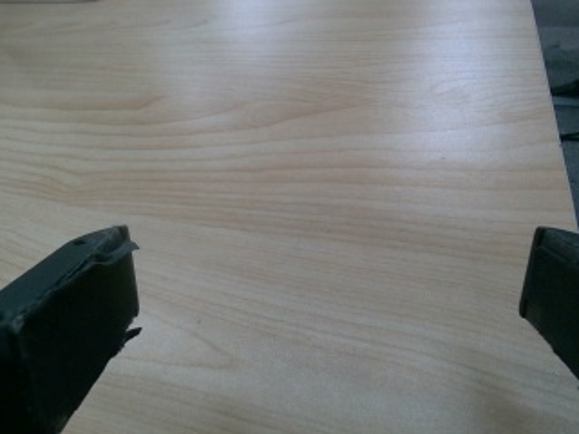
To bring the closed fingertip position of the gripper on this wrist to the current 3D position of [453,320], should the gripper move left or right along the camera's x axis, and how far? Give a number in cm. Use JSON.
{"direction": "right", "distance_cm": 3.8}

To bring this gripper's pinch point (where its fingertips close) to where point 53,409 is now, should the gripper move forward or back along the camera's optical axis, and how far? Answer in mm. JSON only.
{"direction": "back", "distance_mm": 51}

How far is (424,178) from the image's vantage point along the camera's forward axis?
155 mm

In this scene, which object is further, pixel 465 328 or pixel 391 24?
pixel 391 24

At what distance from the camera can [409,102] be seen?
0.623 feet

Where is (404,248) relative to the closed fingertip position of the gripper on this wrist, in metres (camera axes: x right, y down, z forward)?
(0.029, 0.005, 0.023)

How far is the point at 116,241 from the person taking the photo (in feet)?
0.275

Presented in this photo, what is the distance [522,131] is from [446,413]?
4.87 inches

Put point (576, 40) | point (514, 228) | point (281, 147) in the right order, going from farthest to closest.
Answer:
point (576, 40) → point (281, 147) → point (514, 228)

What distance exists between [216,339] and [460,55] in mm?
192

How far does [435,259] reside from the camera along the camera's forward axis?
13.1 centimetres

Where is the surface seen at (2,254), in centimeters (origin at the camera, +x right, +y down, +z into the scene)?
(-11.7, 1.5, 16.2)

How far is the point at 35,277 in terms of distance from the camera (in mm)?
66

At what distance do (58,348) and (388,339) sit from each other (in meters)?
0.086

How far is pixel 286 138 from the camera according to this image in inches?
7.26

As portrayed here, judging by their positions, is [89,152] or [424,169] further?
[89,152]

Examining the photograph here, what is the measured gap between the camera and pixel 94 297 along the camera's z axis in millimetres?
73

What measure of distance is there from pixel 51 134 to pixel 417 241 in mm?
199

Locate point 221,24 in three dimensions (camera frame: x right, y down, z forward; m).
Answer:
(-0.048, -0.138, 0.281)

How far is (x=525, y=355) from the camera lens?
0.350ft

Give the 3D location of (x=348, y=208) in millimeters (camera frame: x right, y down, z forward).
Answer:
(23, -3, 151)

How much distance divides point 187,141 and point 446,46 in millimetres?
153

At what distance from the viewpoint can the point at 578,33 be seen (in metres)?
1.299

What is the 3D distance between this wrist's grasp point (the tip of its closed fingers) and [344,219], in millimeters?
37

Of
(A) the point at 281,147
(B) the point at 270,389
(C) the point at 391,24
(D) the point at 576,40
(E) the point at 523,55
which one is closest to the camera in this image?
(B) the point at 270,389

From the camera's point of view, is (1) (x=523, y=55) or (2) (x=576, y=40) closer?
(1) (x=523, y=55)

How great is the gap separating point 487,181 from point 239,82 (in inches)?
5.62
